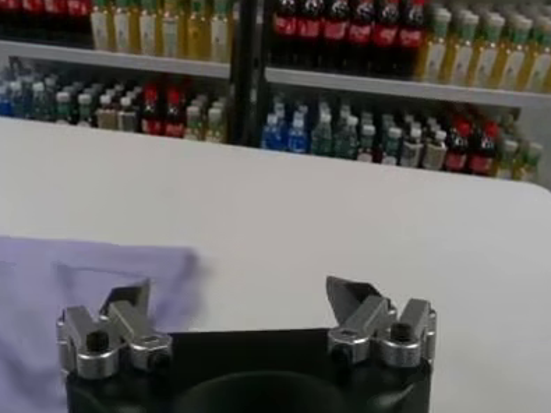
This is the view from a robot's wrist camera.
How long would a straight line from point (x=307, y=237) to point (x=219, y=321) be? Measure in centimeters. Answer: 14.6
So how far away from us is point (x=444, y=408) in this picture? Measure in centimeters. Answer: 30.2
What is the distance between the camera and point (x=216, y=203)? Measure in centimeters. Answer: 49.6
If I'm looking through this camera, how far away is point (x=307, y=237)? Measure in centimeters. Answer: 45.8
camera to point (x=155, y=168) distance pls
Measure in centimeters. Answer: 55.1
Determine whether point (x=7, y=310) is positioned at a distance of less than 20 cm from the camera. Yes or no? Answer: no
